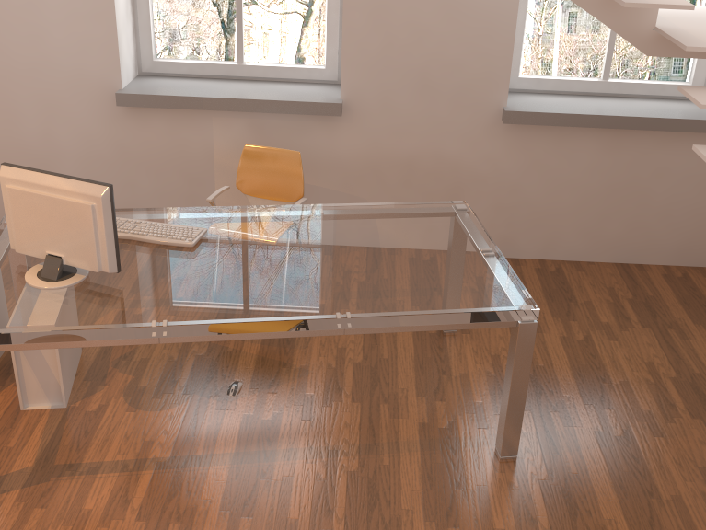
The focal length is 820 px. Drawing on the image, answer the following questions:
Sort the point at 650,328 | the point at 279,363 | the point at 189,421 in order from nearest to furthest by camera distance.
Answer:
the point at 189,421
the point at 279,363
the point at 650,328

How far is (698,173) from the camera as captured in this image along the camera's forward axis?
196 inches

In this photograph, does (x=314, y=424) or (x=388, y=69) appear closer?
(x=314, y=424)

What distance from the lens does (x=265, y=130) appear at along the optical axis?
16.2 ft

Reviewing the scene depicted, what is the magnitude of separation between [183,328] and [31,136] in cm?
260

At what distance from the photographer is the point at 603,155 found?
4.93 m

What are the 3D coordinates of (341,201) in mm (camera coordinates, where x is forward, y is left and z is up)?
(5132, 69, 398)

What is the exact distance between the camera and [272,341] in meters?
4.30

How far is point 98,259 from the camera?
10.5 ft

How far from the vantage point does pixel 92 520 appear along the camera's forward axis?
10.4ft

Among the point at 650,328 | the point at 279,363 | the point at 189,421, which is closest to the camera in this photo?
the point at 189,421

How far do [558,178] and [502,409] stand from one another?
2007 millimetres

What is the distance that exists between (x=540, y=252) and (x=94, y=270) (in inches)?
118

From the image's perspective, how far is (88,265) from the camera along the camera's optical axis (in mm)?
3232

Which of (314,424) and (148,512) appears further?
(314,424)

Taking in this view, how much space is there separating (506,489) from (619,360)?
1232mm

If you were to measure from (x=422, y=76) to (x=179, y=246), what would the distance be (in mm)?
1944

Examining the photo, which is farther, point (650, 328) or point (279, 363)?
point (650, 328)

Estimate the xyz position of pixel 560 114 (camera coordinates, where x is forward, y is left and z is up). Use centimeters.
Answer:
(474, -121, 88)

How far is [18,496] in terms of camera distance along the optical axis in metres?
3.26

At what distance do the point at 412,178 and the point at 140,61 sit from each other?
1.87 metres

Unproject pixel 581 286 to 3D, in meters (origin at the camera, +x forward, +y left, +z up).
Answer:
(4.96, -1.39, -0.13)

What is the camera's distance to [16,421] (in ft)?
12.0
